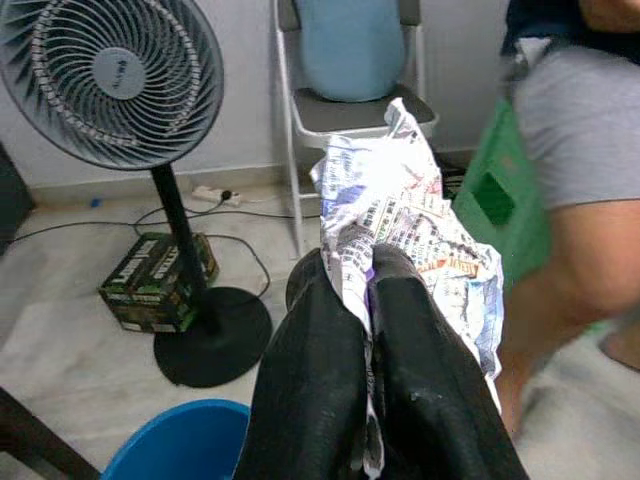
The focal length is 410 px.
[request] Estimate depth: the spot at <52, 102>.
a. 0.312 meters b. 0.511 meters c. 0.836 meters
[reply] b
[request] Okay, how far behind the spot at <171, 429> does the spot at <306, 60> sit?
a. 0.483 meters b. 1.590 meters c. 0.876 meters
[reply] a
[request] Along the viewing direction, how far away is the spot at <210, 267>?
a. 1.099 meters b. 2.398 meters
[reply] a
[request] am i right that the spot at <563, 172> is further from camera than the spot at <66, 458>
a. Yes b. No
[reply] b
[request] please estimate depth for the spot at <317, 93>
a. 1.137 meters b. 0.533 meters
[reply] a
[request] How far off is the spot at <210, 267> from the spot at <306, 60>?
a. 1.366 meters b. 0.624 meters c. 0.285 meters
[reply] b
